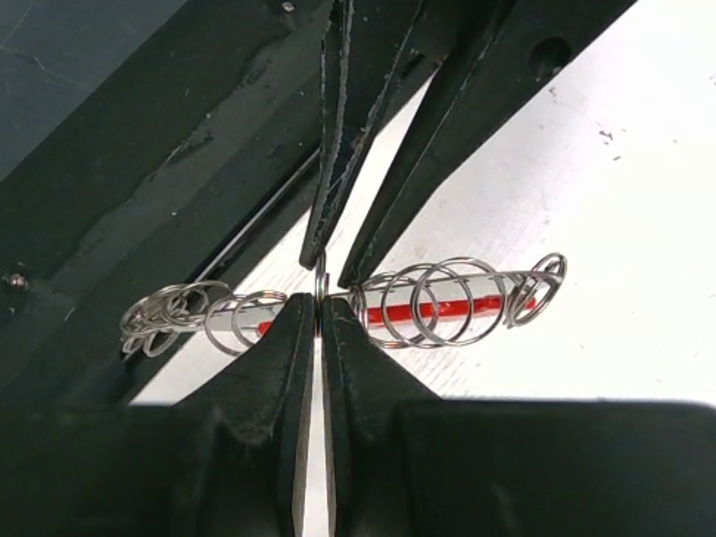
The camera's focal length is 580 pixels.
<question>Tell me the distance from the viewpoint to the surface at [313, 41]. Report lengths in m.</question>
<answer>0.371 meters or so.</answer>
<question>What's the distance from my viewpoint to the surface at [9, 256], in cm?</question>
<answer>The surface at [9, 256] sits about 33.9 centimeters away.</answer>
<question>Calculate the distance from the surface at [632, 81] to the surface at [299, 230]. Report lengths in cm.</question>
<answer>Close to 23.3 centimeters.</answer>
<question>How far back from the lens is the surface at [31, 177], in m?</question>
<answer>Its depth is about 0.348 meters.</answer>
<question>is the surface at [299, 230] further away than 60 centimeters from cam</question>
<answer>No</answer>
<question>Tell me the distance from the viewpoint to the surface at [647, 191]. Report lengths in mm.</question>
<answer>359 millimeters or so.</answer>
